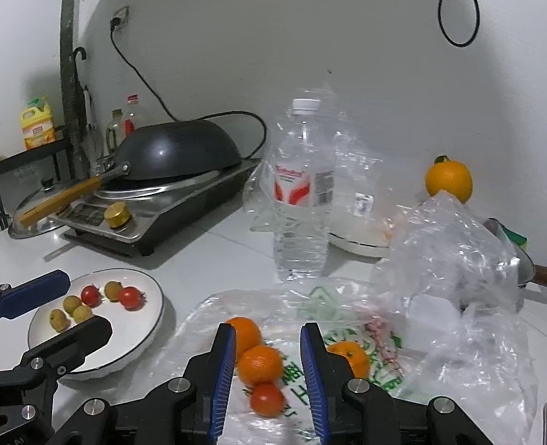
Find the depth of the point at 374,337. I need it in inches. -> 10.0 inches
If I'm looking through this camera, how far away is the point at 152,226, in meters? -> 0.390 meters
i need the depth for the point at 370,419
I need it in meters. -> 0.058 meters
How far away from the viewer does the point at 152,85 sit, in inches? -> 31.0 inches
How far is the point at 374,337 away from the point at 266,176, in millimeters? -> 292 millimeters
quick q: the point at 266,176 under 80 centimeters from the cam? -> yes
